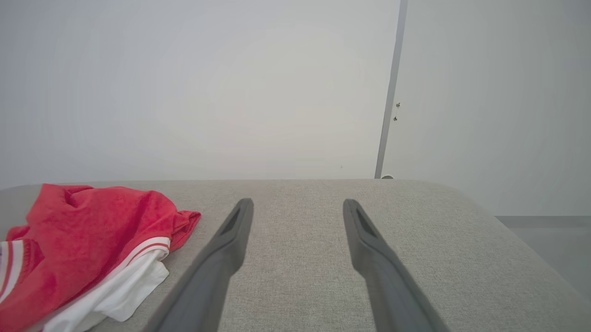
Is the surface at (406, 15) in excess of 300 mm from the lens? (Y/N) Y
Tell me how far it is between the surface at (515, 202) and the garment @ (87, 231). 1009 mm
How far would I have to move to get from the surface at (295, 194) to the surface at (417, 124) in a straight line? 447 mm
Order the surface at (295, 194) and the garment @ (87, 231) by distance to the camera: which is closest? The garment @ (87, 231)
